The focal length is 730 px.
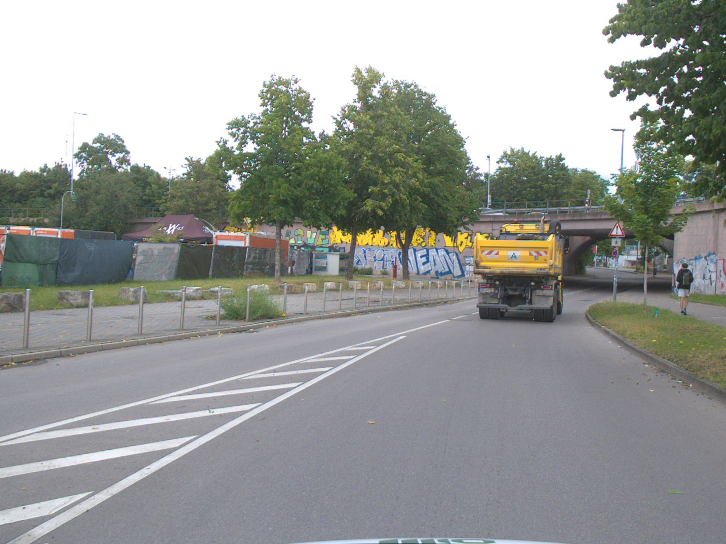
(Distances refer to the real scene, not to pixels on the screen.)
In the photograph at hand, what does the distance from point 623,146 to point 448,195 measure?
16.8 metres

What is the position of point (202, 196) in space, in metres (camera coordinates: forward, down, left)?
(69.84, -6.81, 15.16)

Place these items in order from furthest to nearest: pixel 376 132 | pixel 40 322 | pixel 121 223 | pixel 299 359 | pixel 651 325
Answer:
1. pixel 121 223
2. pixel 376 132
3. pixel 651 325
4. pixel 40 322
5. pixel 299 359

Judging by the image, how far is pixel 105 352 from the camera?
504 inches

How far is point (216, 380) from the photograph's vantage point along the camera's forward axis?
32.7 ft

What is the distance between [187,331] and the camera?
1589cm

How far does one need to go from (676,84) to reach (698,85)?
0.37 meters

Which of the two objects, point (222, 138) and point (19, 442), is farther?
point (222, 138)

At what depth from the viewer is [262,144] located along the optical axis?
3420 cm

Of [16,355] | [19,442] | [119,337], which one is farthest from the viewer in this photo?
[119,337]

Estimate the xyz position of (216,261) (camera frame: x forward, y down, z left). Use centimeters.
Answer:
(4010, -54, 793)

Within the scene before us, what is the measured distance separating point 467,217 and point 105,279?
27.2 meters

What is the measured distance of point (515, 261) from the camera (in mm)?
22809

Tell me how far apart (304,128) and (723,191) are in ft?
92.3

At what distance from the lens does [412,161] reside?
44.2m

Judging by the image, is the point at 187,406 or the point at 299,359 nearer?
the point at 187,406

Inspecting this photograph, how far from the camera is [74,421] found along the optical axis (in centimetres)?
717

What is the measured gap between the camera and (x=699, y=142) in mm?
11113

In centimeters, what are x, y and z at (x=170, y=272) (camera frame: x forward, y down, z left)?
(3600, 3, 930)

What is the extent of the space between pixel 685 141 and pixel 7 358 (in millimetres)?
10888

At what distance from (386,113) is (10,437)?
3992 centimetres

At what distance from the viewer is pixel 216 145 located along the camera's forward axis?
3493 centimetres

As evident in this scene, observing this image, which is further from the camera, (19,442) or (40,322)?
(40,322)
